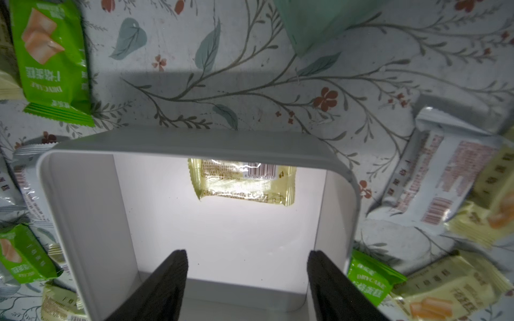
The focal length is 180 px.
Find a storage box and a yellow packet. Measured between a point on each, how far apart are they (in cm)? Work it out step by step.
Storage box: at (127, 210), depth ≈ 17.8 cm
Yellow packet: at (257, 182), depth ≈ 13.7 cm
Offset across the image ≈ 13.0 cm
Depth offset = 17.8 - 13.7 = 4.1 cm
Distance = sqrt(offset across the image^2 + depth offset^2) = sqrt(13.0^2 + 4.1^2) = 13.6 cm
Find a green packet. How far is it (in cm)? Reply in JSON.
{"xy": [45, 22], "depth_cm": 12.6}
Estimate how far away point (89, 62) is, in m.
0.145
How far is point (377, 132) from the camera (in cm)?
13.5
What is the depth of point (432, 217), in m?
0.136
